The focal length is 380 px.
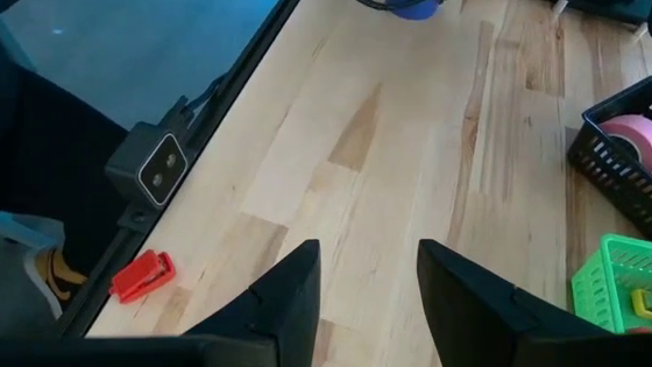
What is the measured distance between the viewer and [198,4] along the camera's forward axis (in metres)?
1.769

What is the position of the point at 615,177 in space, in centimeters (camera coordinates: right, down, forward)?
(25.2, -0.5, 31.6)

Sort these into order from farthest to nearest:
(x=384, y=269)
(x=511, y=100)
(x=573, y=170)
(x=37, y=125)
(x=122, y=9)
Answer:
(x=122, y=9)
(x=37, y=125)
(x=511, y=100)
(x=573, y=170)
(x=384, y=269)

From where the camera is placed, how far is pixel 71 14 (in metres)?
1.679

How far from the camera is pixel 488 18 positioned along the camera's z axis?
46.0cm

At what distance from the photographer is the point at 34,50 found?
1.555 m

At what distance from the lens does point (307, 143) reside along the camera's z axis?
1.114ft

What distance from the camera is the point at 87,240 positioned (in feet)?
2.260

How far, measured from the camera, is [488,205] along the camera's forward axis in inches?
12.57

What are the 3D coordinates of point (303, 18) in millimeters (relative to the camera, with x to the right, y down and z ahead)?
(-25, -188, 431)

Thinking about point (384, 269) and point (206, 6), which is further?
point (206, 6)

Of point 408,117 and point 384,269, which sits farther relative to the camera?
point 408,117

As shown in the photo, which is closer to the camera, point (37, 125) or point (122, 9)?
point (37, 125)

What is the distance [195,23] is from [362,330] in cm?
175.6

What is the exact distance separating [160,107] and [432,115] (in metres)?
1.308

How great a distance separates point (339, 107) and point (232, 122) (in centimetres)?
10.1

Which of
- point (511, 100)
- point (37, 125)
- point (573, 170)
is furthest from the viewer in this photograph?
point (37, 125)

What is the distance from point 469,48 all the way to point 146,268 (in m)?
0.395

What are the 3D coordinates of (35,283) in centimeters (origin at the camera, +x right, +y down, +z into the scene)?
(-68.3, 23.6, 89.8)

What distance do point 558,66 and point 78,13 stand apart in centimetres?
194.9

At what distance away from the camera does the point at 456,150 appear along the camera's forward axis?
34.8cm

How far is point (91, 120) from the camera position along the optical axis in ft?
2.006

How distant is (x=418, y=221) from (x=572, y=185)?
157mm
